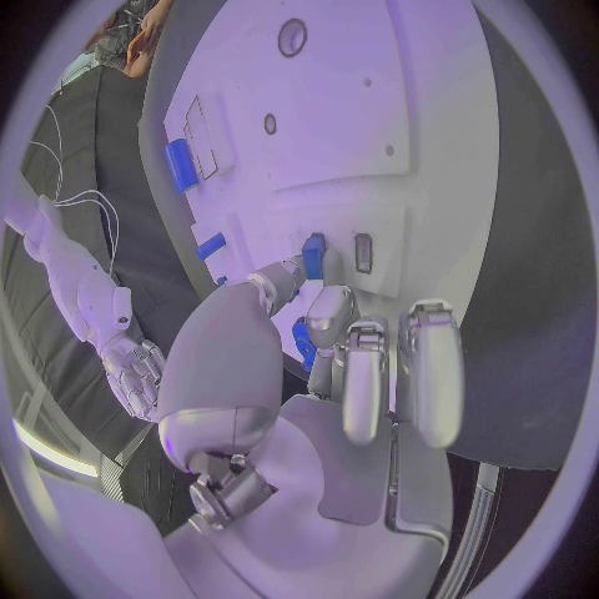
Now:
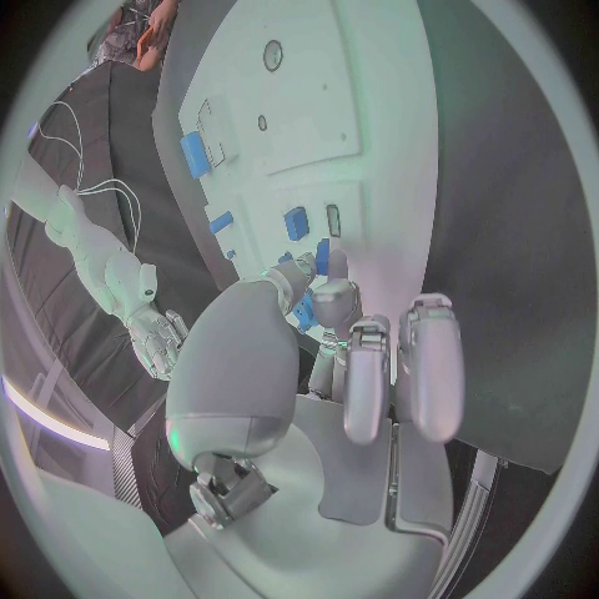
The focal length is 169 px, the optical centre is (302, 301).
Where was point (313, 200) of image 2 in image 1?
[337, 226]
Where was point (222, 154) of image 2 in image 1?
[214, 164]
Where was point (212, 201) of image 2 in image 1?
[201, 220]
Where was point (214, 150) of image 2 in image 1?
[203, 159]
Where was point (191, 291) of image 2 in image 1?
[178, 312]
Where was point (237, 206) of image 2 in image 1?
[231, 227]
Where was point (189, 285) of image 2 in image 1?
[175, 306]
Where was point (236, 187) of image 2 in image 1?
[230, 205]
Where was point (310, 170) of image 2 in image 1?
[333, 188]
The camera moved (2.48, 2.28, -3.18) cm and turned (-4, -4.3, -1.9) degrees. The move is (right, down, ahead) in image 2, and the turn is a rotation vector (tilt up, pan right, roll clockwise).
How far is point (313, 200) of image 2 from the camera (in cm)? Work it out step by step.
In image 1: (337, 226)
Lens distortion: too large to triangulate
Estimated depth ≈ 13.9 cm
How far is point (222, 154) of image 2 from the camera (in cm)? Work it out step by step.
In image 1: (214, 164)
Lens distortion: too large to triangulate
Estimated depth ≈ 16.1 cm
